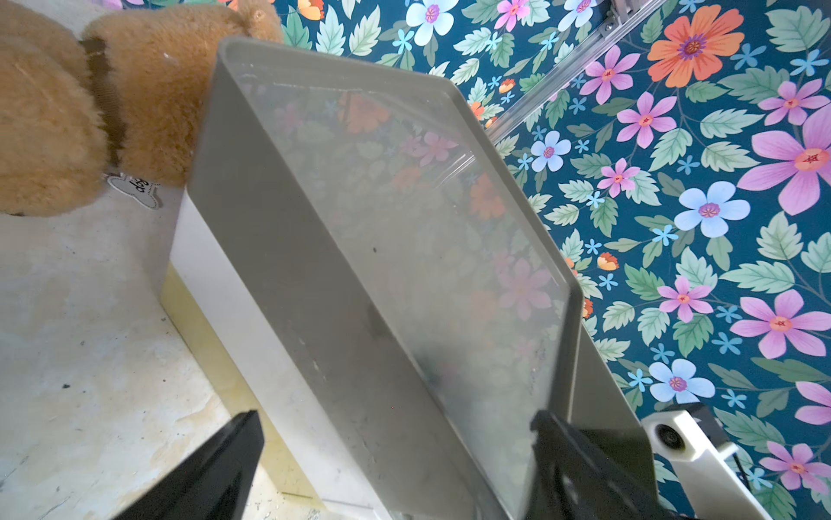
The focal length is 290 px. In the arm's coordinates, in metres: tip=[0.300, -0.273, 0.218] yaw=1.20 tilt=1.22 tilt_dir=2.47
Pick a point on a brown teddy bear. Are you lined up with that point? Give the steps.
Brown teddy bear: pixel (65, 94)
Where the gripper would land if it went straight down: (402, 426)
Offset right in the image: about -0.159 m
Offset up in the image: about 0.141 m
Image right, in the arm's axes = (cos(yaw), sin(yaw)) = (cos(1.20), sin(1.20)) = (0.362, 0.932)
Image up, in the arm's axes = (-sin(yaw), cos(yaw)) = (-0.932, 0.362)
Move = offset right * image right + offset up * image up = -0.159 * (0.362, 0.932) + 0.141 * (-0.932, 0.362) = (-0.189, -0.097) m
Target = tip + move = (0.300, -0.273) + (-0.189, -0.097) = (0.111, -0.370) m
Length of the move = sqrt((-0.189)^2 + (-0.097)^2) = 0.212 m
Lined up (within 0.02 m)? 0.212 >= 0.02, so no
